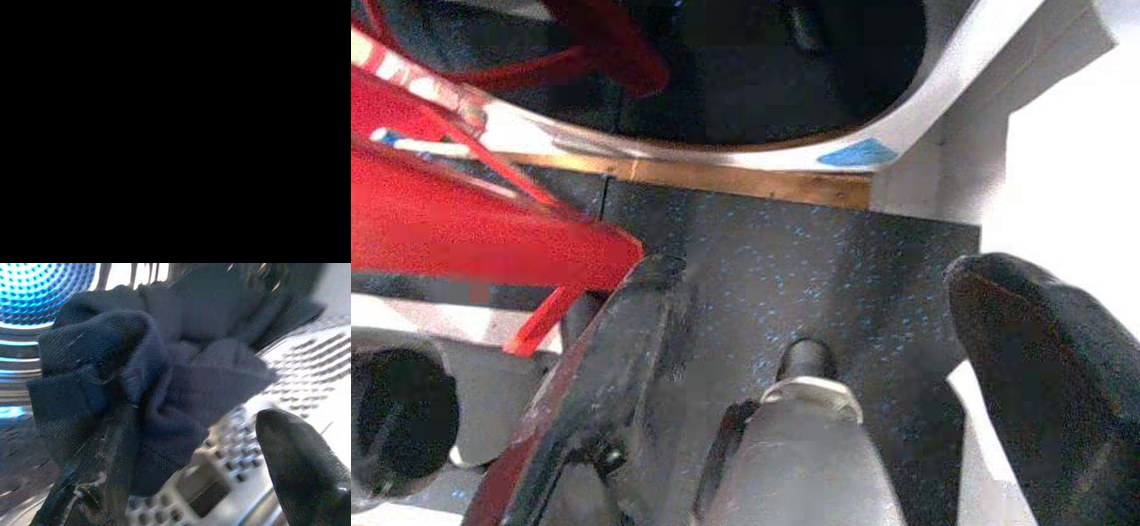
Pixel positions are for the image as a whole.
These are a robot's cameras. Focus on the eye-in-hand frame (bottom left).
The distance between the lens and the crumpled dark navy cloth garment @ [148, 383] is 9.4 centimetres.
The segment joining the crumpled dark navy cloth garment @ [148, 383] and the spot at [93, 465] has a length of 4.3 centimetres.
The camera sees the spot at [60, 365] at a depth of 8.7 centimetres.
From the lens, the spot at [93, 465] is about 6.0 centimetres away.
